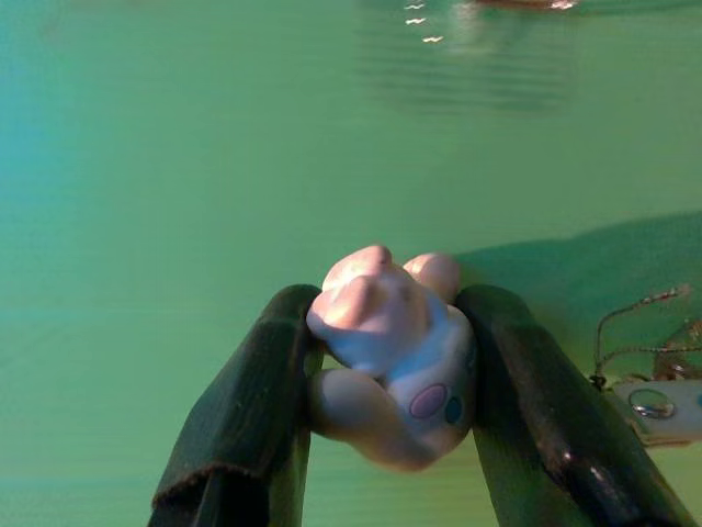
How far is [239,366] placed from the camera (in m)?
0.07

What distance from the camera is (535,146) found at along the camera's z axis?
0.349 feet

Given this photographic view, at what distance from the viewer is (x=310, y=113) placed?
10.2 cm

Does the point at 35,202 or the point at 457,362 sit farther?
the point at 35,202

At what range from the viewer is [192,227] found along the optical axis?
0.350 ft

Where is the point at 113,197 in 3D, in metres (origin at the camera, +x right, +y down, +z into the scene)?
(-0.057, -0.016, 0.105)

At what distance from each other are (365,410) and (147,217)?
0.07 metres

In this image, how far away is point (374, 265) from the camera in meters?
0.08

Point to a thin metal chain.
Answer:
(629, 307)

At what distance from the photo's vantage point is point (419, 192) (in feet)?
0.35

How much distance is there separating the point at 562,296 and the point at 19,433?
0.14m

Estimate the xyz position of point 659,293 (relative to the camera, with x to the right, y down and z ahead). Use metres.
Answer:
(0.078, 0.007, 0.114)

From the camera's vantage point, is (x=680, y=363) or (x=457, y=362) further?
(x=680, y=363)

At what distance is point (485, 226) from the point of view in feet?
0.35

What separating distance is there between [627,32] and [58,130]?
133 mm

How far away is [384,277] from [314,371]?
2.1 cm

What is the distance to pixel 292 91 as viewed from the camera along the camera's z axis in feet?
0.33
